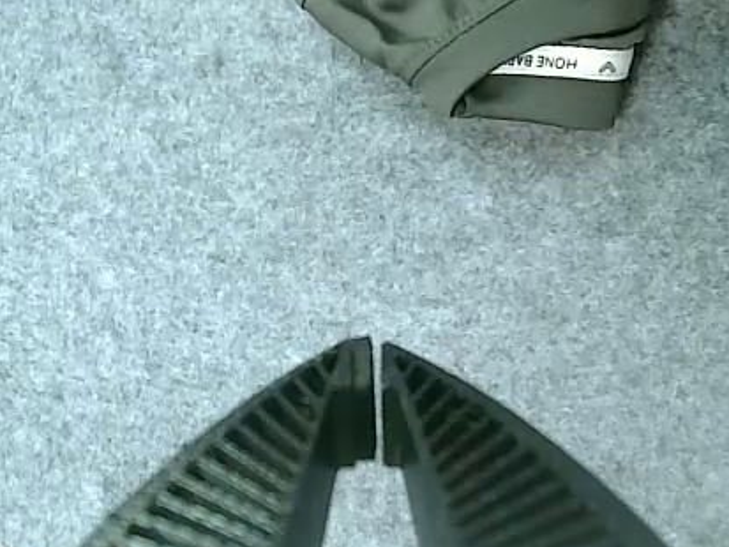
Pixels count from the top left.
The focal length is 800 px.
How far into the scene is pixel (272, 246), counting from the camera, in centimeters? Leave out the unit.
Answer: 32.3
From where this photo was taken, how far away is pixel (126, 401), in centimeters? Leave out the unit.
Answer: 36.0
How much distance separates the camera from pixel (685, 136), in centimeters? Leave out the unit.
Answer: 25.6
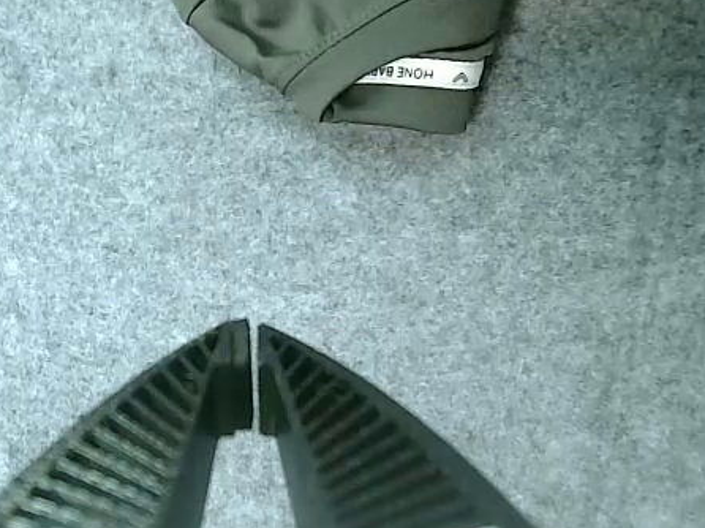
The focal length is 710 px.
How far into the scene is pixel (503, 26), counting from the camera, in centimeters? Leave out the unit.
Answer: 26.7
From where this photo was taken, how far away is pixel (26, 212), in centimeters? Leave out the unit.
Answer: 33.1
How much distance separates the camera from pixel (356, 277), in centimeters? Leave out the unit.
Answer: 29.2
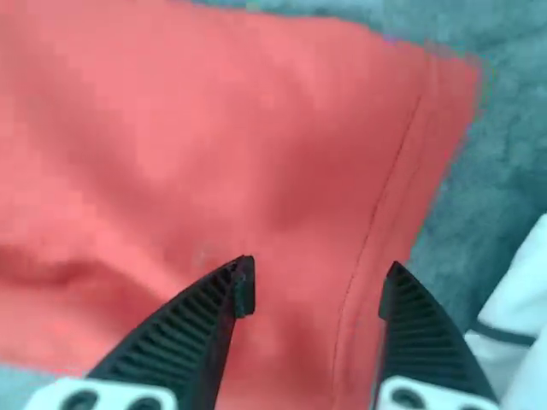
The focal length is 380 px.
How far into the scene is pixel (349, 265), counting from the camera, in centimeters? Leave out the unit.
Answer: 15.2
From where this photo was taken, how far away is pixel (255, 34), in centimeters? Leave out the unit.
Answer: 13.4
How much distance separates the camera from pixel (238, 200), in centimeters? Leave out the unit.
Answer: 14.6
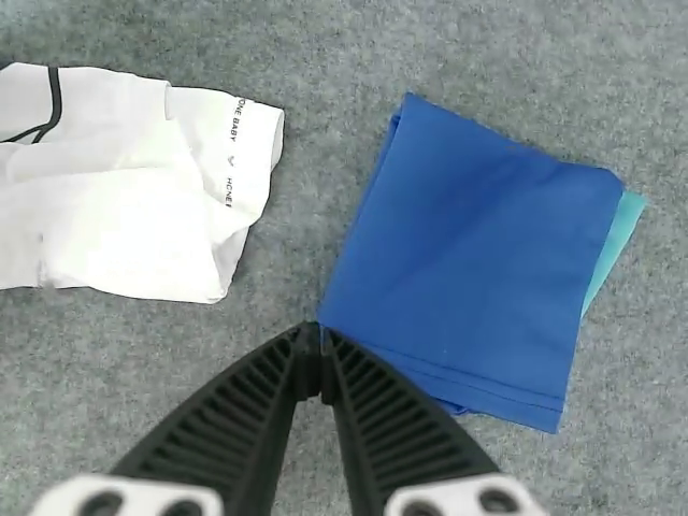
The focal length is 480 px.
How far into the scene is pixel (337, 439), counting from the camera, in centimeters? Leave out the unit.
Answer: 30.3
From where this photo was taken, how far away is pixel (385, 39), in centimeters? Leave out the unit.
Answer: 31.3
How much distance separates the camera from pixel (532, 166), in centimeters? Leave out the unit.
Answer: 29.4
